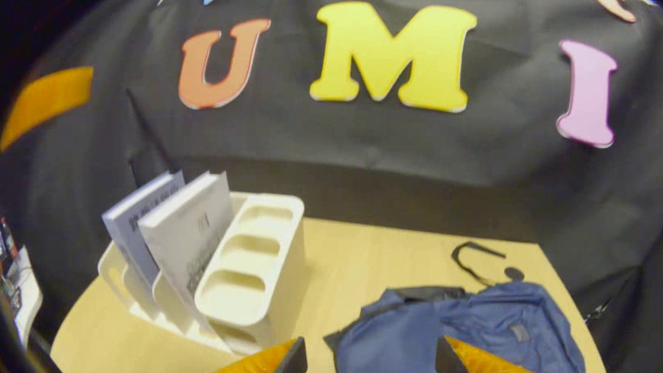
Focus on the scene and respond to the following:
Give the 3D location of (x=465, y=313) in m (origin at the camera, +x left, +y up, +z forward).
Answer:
(-0.215, -0.223, 0.348)

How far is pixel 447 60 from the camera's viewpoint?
1.617ft

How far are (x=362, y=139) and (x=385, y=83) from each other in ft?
0.528

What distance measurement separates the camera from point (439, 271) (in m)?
0.532

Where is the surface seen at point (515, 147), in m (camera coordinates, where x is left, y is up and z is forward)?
(-0.397, 0.124, 0.501)

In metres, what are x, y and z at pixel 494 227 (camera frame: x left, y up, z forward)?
(-0.431, -0.105, 0.615)

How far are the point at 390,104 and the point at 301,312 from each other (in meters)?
0.525

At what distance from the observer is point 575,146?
429mm

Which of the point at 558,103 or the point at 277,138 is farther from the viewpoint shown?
the point at 277,138

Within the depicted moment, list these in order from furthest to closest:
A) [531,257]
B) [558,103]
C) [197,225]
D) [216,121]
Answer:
1. [216,121]
2. [531,257]
3. [558,103]
4. [197,225]

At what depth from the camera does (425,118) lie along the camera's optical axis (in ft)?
1.841

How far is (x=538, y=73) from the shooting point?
16.38 inches

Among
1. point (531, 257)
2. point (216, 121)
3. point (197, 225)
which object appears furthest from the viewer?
point (216, 121)

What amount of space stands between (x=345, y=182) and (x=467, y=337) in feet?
1.609

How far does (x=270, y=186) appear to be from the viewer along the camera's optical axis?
2.508ft

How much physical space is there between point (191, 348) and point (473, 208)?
71.4cm

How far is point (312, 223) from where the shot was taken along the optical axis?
0.744 meters

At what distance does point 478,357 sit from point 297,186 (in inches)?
26.54

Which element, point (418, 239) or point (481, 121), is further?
point (418, 239)

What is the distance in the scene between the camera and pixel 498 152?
0.521 meters

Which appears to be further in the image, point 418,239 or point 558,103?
point 418,239

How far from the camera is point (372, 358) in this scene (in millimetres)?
315

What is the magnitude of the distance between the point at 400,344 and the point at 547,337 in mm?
258
